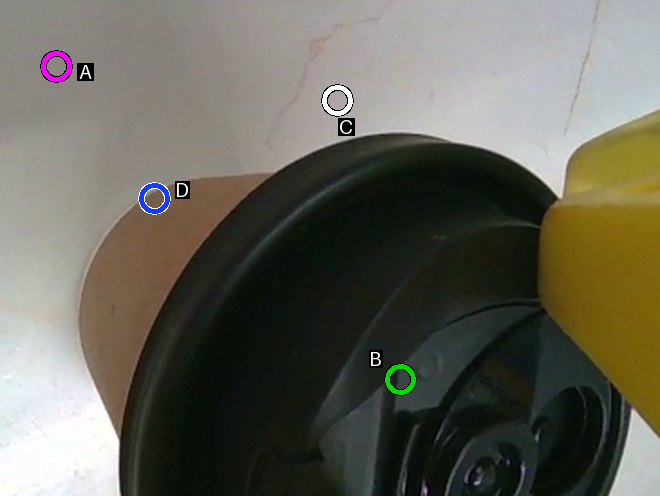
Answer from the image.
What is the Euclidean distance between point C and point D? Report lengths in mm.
It comes to 60 millimetres.
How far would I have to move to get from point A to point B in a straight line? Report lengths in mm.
About 114 millimetres, straight-line.
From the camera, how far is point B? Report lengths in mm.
Somewhere near 86 millimetres.
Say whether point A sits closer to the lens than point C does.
Yep
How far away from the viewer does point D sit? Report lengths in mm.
Depth: 169 millimetres.
